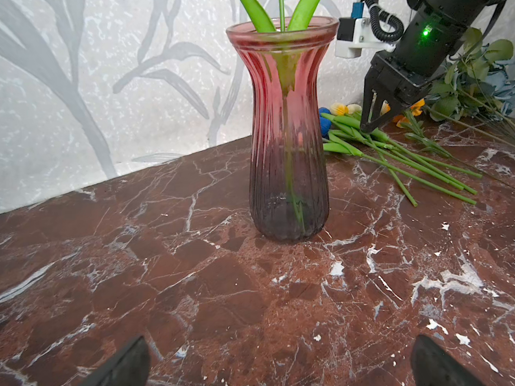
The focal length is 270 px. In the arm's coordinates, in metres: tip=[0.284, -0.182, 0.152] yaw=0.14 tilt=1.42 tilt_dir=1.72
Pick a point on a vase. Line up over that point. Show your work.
Vase: pixel (282, 57)
Where the gripper would land: below the picture
Error right in the picture ≈ 0.008 m
Error up in the picture ≈ 0.194 m
Picture right, in the arm's axes = (cos(yaw), sin(yaw)) = (cos(0.14), sin(0.14)) = (0.990, 0.140)
Picture up, in the arm's axes = (-sin(yaw), cos(yaw)) = (-0.140, 0.990)
Move = error right × picture right + error up × picture up = 0.008 × (0.990, 0.140) + 0.194 × (-0.140, 0.990) = (-0.019, 0.193) m
Target = tip + move = (0.284, -0.182) + (-0.019, 0.193) = (0.265, 0.011) m
Distance to move = √((-0.019)² + 0.193²) = 0.194 m
Lined up to begin with (within 0.02 m)? 0.194 ≥ 0.02, so no
